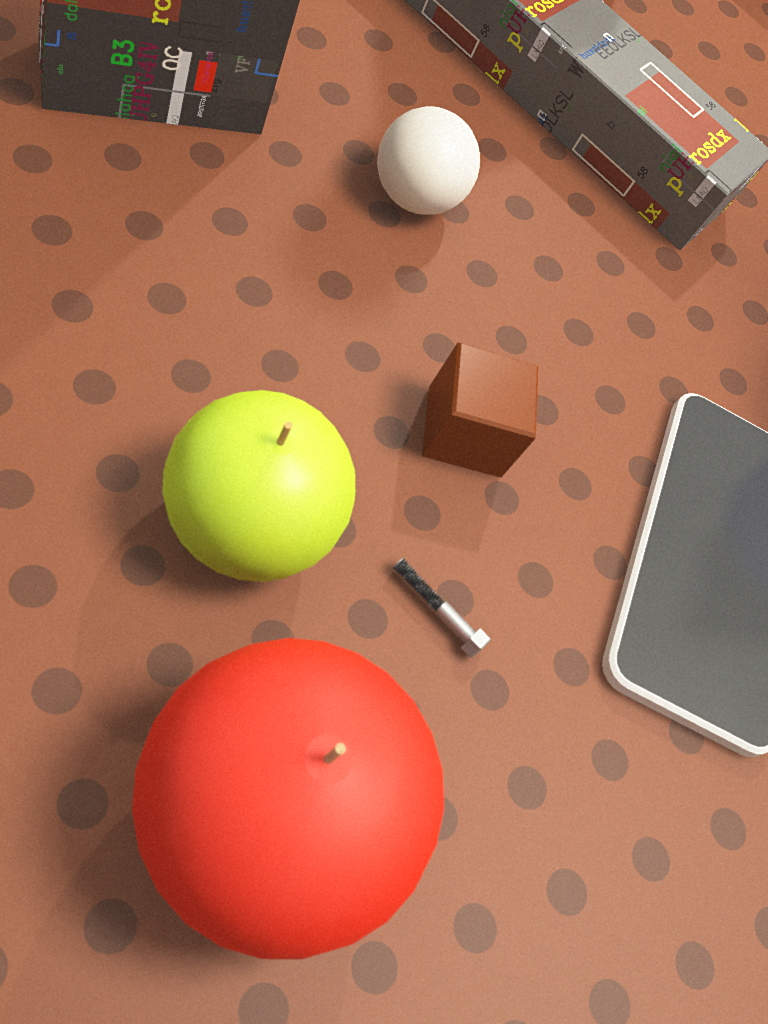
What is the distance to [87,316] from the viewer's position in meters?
0.37

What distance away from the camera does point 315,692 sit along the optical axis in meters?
0.26

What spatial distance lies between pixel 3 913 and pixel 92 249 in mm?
231

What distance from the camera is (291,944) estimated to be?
24.9 cm

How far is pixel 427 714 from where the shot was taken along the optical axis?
0.34m

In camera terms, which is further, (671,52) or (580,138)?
(671,52)

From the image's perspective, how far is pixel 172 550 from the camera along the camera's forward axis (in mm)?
340

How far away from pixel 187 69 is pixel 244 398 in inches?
6.45

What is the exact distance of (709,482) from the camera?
1.374ft

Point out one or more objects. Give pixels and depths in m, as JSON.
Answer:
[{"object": "block", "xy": [481, 411], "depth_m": 0.365}]

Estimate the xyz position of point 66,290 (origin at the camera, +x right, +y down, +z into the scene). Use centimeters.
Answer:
(-11.4, -8.0, 37.1)

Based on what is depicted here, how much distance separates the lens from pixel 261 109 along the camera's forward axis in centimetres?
42.4

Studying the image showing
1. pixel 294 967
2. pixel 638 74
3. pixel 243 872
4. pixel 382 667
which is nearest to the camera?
pixel 243 872

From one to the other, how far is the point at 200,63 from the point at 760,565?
29.4cm

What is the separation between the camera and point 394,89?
477mm

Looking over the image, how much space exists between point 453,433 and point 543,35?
0.718 ft

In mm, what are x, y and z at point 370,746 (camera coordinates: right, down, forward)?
(-3, 57, 252)

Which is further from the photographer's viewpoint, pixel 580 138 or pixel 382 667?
pixel 580 138
